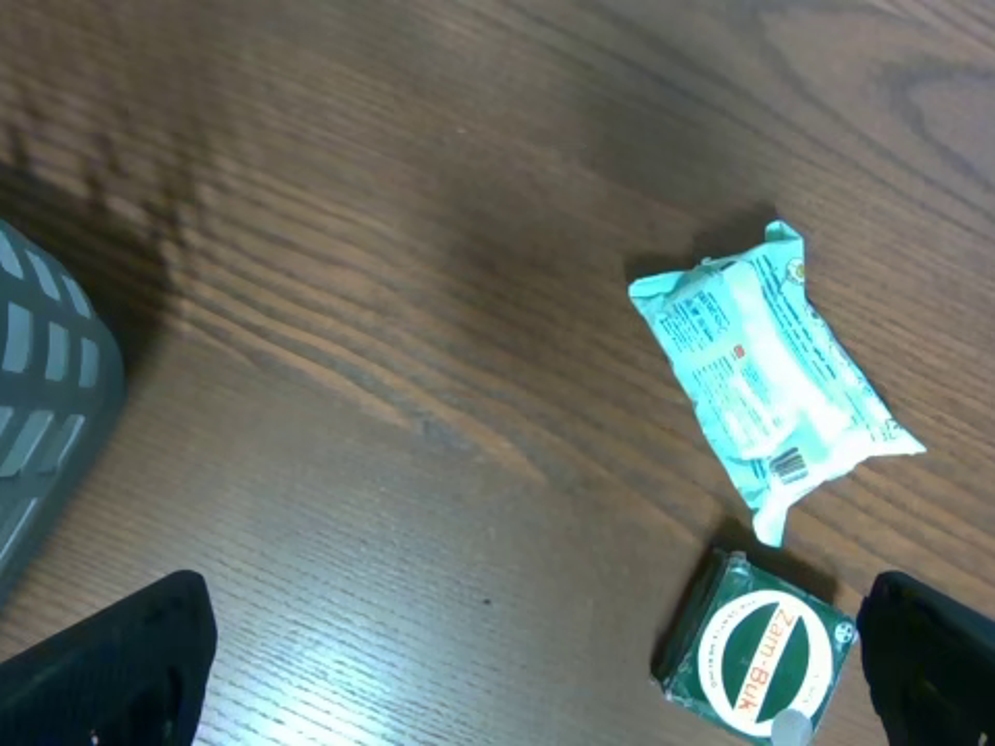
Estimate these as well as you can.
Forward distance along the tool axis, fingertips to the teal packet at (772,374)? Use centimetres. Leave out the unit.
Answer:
17.8
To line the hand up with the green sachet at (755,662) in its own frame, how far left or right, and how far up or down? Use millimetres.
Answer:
90 right; 148 down
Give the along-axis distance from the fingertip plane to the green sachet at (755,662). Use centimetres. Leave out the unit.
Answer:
11.9
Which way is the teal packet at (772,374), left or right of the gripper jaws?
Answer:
right
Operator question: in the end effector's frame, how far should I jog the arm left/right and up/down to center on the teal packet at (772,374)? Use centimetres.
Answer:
9.9 right; 4.9 down
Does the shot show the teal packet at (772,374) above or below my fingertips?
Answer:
above
